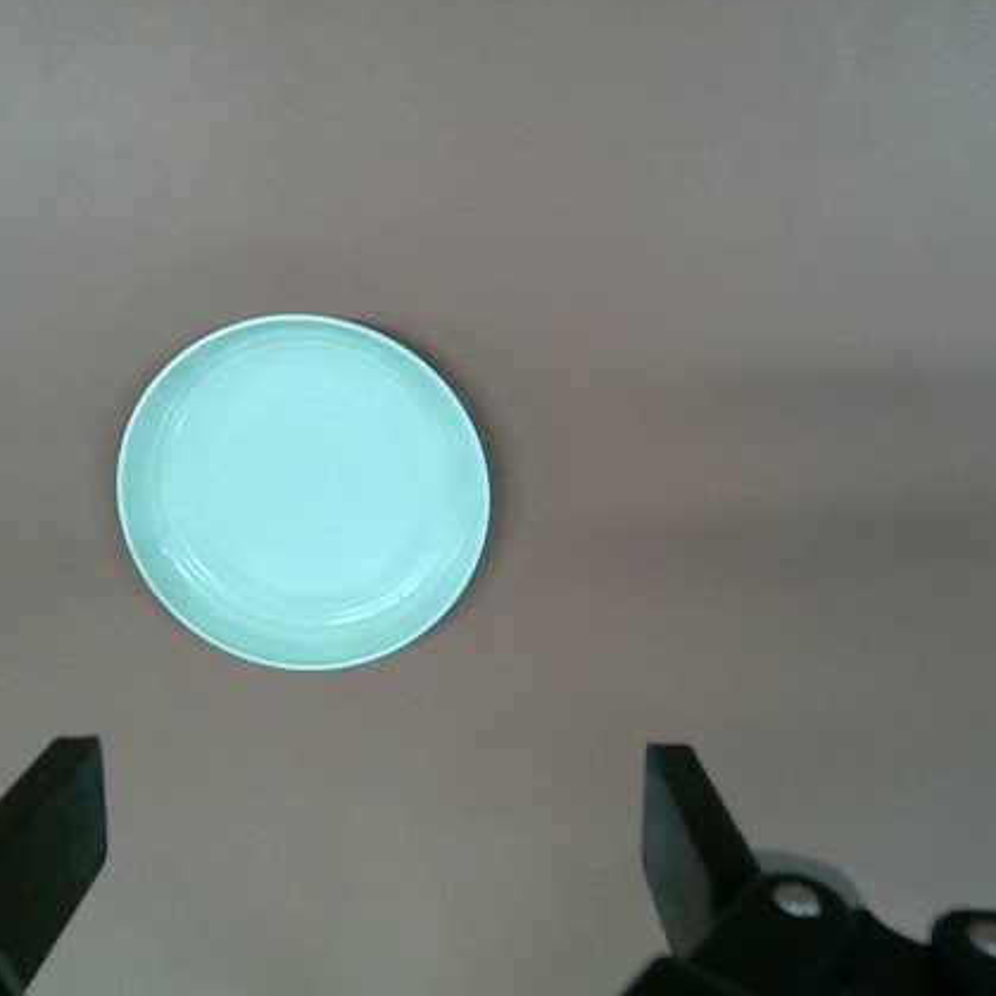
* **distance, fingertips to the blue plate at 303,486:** 35.2 cm
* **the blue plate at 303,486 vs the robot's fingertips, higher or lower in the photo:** higher
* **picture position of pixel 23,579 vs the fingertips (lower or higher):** higher
